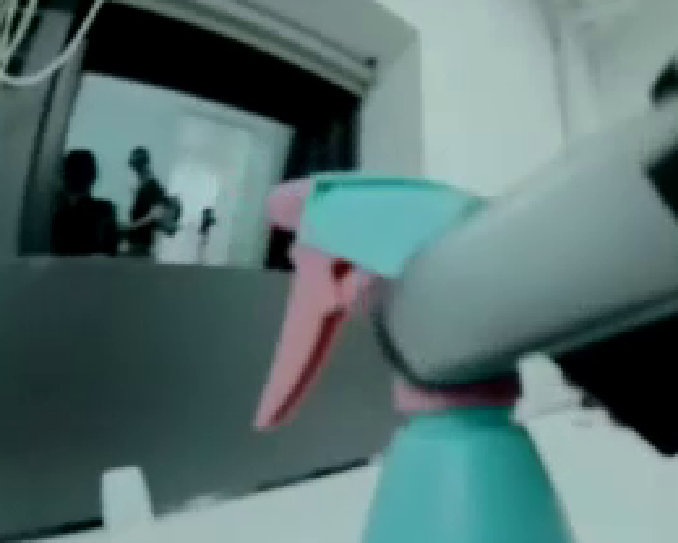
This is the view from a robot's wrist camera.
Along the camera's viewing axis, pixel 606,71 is 1.85 m out.
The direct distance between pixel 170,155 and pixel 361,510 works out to 1.13 m.
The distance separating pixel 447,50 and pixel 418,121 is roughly 0.31 m.
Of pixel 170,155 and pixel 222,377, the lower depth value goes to pixel 222,377.
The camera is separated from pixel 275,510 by 0.34 m.
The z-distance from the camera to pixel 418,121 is 0.99 m.
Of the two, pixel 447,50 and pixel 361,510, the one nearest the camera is pixel 361,510.
